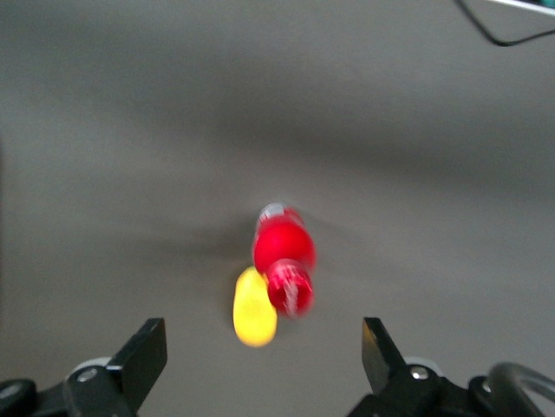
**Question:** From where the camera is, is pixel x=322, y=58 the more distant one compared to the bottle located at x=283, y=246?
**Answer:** Yes

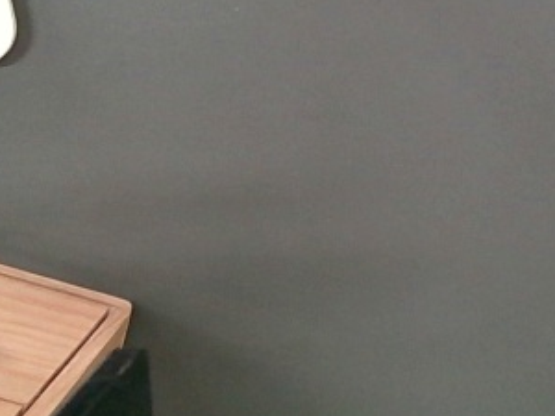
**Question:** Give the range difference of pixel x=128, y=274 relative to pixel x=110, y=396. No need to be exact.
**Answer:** 0.54 metres

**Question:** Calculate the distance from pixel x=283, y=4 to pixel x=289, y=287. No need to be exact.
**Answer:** 0.25 metres

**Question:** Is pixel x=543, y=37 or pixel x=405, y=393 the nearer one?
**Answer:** Pixel x=543, y=37

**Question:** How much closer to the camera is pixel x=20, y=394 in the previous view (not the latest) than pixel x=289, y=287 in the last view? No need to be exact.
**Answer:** 0.57 metres

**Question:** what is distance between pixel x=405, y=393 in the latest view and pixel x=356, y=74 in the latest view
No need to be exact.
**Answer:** 0.30 metres

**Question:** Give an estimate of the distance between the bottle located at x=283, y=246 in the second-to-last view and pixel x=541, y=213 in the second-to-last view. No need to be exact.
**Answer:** 0.34 metres

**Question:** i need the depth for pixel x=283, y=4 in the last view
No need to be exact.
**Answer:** 0.58 metres

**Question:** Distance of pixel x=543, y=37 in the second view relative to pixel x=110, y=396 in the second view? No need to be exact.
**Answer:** 0.51 metres

